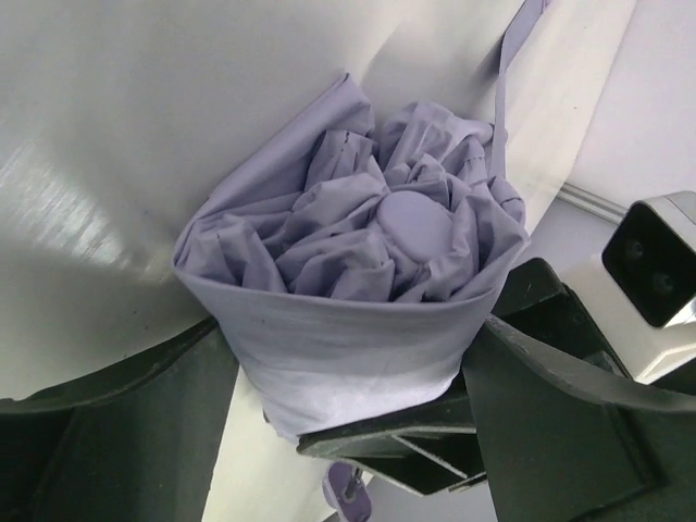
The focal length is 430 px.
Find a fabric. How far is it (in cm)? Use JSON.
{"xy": [349, 258], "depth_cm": 10.6}
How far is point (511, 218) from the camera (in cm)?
11.7
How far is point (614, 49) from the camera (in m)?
0.496
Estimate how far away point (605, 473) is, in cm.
6.4
